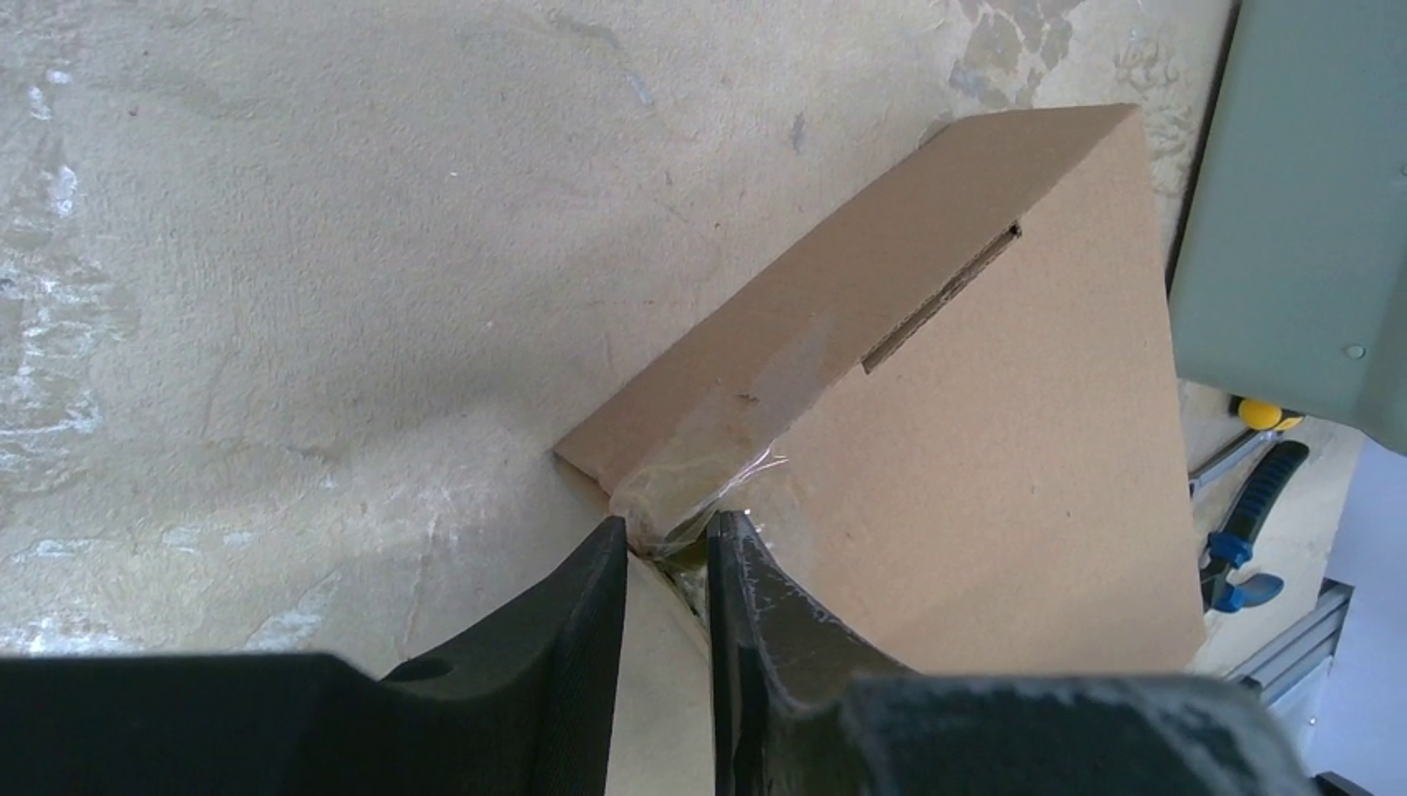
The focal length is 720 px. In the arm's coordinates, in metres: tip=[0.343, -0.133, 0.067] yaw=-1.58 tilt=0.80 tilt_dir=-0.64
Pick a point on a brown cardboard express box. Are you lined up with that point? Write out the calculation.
Brown cardboard express box: at (929, 365)
Spot straight below the gripper: (676, 521)
Gap right in the picture ≈ 0.067 m
Gap up in the picture ≈ 0.028 m
Picture right, in the arm's axes = (cos(yaw), sin(yaw)) = (cos(-1.58), sin(-1.58)) = (-0.009, -1.000)
Picture up, in the arm's axes = (-sin(yaw), cos(yaw)) = (1.000, -0.009)
Move = gap right × picture right + gap up × picture up = 0.067 × (-0.009, -1.000) + 0.028 × (1.000, -0.009) = (0.027, -0.067) m
New position = tip + move = (0.343, -0.133) + (0.027, -0.067) = (0.370, -0.200) m
Length of the move = √(0.027² + (-0.067)²) = 0.072 m
Lined up (within 0.02 m)? 0.072 ≥ 0.02, so no
